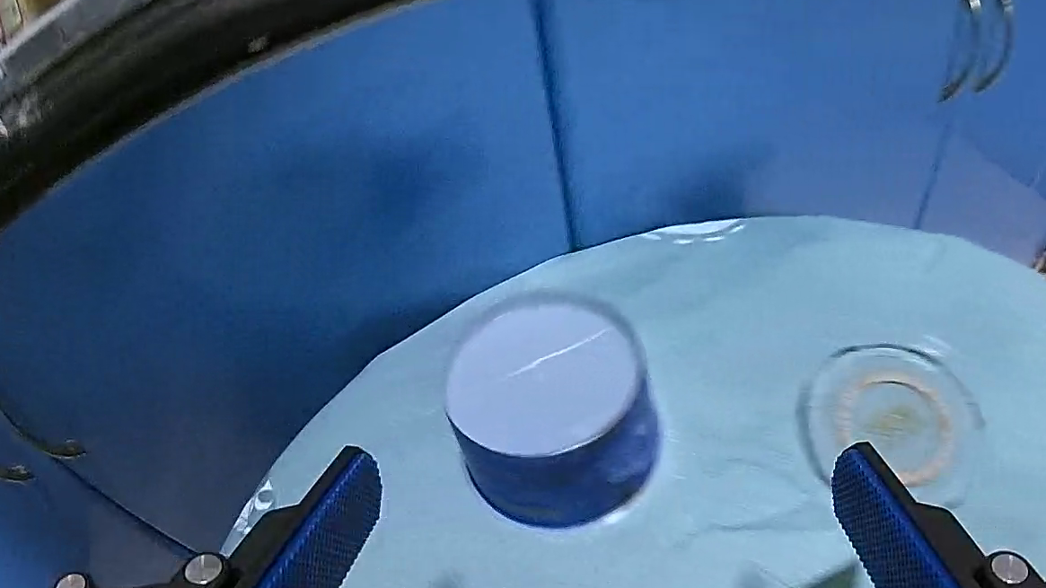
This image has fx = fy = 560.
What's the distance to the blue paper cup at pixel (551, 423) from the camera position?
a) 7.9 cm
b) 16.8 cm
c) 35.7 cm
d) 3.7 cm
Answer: b
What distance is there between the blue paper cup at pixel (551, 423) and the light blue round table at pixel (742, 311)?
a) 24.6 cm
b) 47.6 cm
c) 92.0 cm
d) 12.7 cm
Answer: d
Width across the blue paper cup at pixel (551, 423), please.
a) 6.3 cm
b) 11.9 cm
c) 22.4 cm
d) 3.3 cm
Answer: a
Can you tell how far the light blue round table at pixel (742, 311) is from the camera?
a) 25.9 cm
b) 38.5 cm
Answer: a
